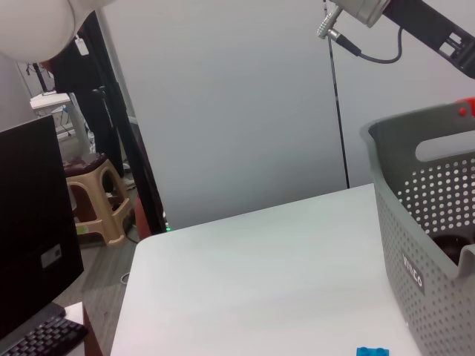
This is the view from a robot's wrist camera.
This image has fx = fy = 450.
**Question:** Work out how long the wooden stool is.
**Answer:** 0.55 m

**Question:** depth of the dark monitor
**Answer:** 0.88 m

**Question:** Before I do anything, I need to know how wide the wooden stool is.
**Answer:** 0.31 m

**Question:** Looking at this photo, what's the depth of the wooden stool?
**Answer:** 2.64 m

